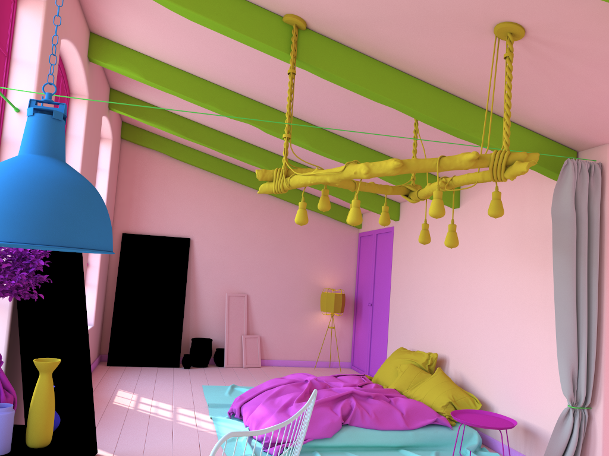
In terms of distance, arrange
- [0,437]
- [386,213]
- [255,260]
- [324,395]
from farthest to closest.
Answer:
[255,260] → [324,395] → [386,213] → [0,437]

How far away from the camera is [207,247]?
946 cm

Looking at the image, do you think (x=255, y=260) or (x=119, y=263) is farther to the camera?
(x=255, y=260)

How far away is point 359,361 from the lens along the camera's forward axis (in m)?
9.59

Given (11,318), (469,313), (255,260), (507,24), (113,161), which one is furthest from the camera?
(255,260)

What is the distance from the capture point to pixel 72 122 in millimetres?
5882

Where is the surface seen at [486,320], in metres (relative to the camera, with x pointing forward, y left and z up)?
(5.83, -2.01, -0.96)

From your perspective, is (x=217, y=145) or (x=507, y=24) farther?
(x=217, y=145)

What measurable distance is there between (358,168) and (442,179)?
73 centimetres

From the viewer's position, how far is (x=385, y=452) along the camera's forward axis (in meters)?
5.17

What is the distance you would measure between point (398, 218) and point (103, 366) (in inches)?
208

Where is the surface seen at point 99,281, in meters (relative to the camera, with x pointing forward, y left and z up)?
(8.11, 3.15, -0.73)

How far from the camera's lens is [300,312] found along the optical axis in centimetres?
980

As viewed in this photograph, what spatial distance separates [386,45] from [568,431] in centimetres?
341

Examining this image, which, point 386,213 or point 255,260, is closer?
point 386,213

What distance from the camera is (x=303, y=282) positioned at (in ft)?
32.3

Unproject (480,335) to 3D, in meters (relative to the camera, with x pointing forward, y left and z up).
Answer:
(5.92, -1.97, -1.14)

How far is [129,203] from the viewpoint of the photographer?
920 centimetres

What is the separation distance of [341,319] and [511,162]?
708 cm

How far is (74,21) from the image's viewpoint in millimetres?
4885

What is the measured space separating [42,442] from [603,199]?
433 cm

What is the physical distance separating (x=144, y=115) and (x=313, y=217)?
3721 millimetres

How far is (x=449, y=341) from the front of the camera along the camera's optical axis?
6.56 metres
